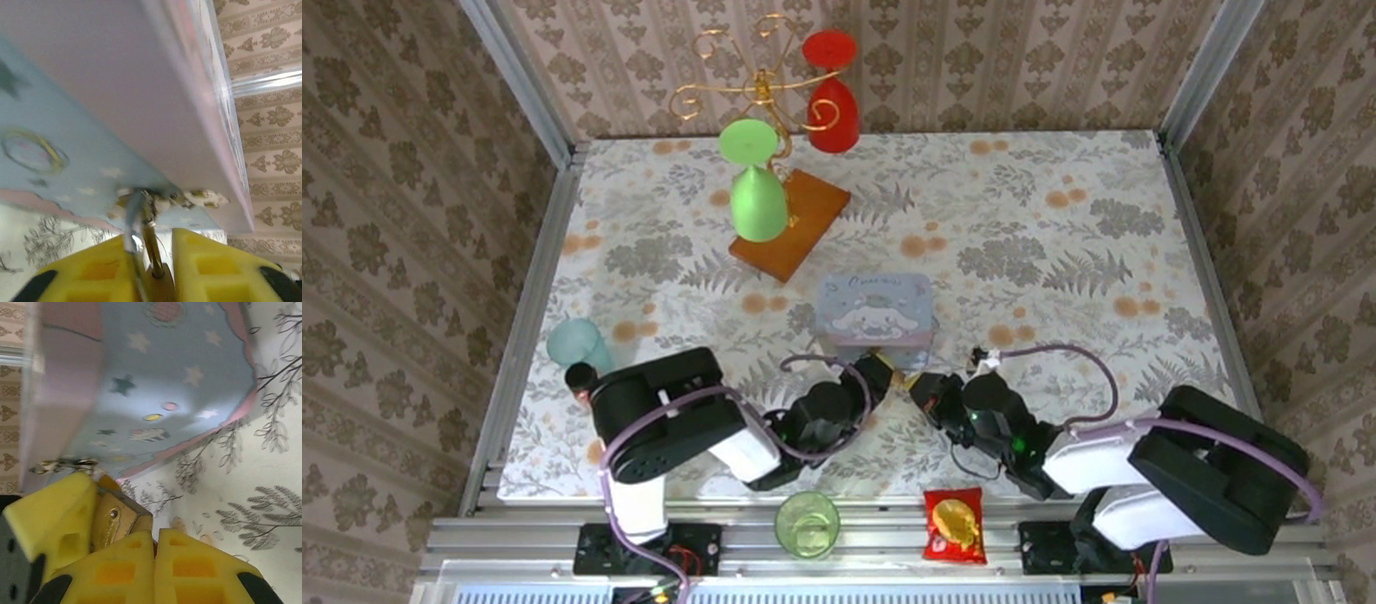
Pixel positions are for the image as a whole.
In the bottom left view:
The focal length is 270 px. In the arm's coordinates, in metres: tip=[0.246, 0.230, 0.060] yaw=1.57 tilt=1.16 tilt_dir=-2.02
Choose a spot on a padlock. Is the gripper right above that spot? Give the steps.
Padlock: at (112, 527)
Going straight down, the gripper lands at: (251, 523)
Error right in the image ≈ -0.021 m
Error up in the image ≈ 0.002 m
Image right, in the arm's axes = (cos(yaw), sin(yaw)) = (cos(1.57), sin(1.57)) = (0.001, 1.000)
Image up, in the arm's axes = (-sin(yaw), cos(yaw)) = (-1.000, 0.001)
Move = error right × image right + error up × image up = -0.021 × (0.001, 1.000) + 0.002 × (-1.000, 0.001) = (-0.002, -0.021) m
Goal = tip + move = (0.246, 0.230) + (-0.002, -0.021) = (0.244, 0.209) m
Length of the move = √((-0.002)² + (-0.021)²) = 0.021 m
Lined up (within 0.02 m)? 0.021 ≥ 0.02, so no
